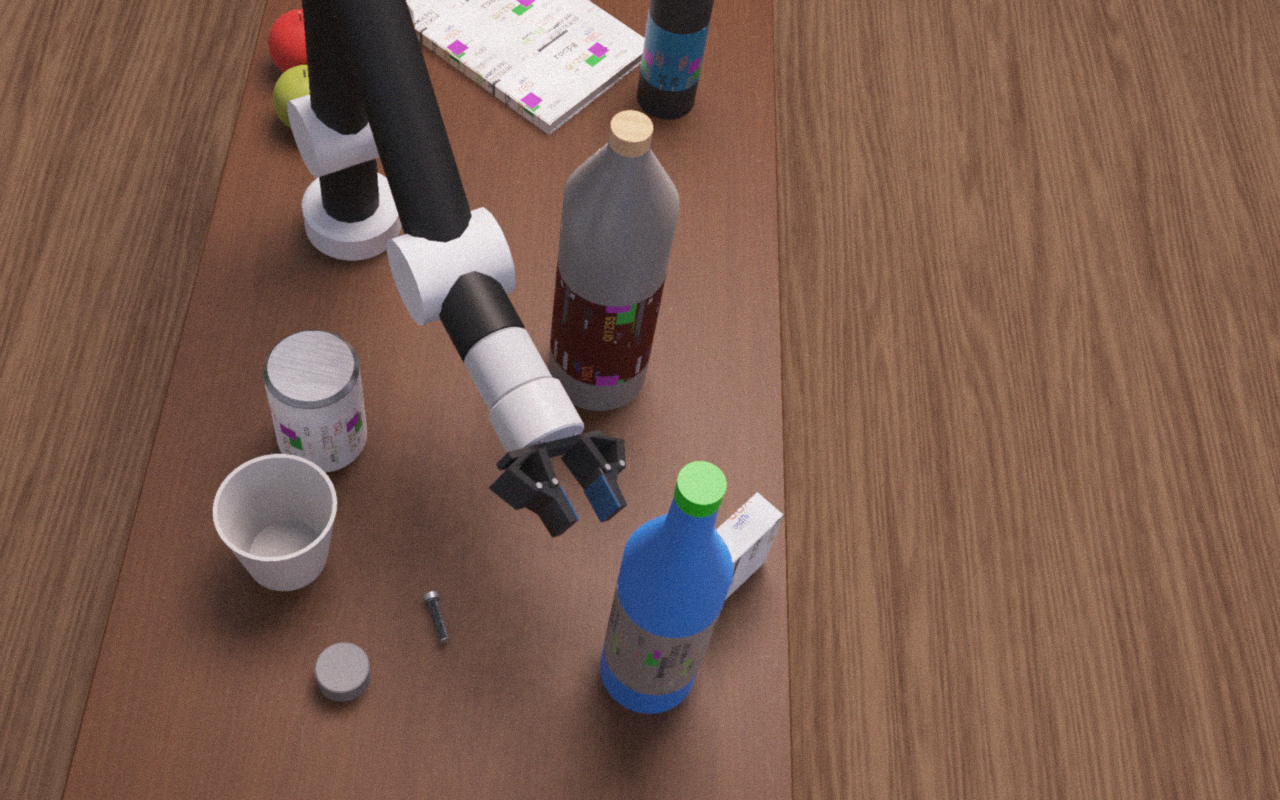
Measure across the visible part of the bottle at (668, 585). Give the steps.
Real size: about 7.3 cm
Edge pixels: (618, 575), (724, 598)
Size in pixels = sqrt((724 - 618)^2 + (598 - 575)^2) = 108 px
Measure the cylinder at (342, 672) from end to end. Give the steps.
Real size: about 4.4 cm
Edge pixels: (338, 643), (347, 700)
Size in pixels = sqrt((347 - 338)^2 + (700 - 643)^2) = 58 px
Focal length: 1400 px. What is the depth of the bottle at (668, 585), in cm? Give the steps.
Distance from the camera = focal length * real size / size in pixels = 1400 * 7.3 / 108 = 94.6 cm
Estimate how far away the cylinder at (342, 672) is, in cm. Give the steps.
Distance from the camera = focal length * real size / size in pixels = 1400 * 4.4 / 58 = 106.2 cm
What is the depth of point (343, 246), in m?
1.263
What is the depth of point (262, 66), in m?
1.402
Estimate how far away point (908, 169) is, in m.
2.573
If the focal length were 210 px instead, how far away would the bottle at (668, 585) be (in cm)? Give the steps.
Distance from the camera = focal length * real size / size in pixels = 210 * 7.3 / 108 = 14.2 cm
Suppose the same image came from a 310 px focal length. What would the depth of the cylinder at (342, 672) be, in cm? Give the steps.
Distance from the camera = focal length * real size / size in pixels = 310 * 4.4 / 58 = 23.5 cm
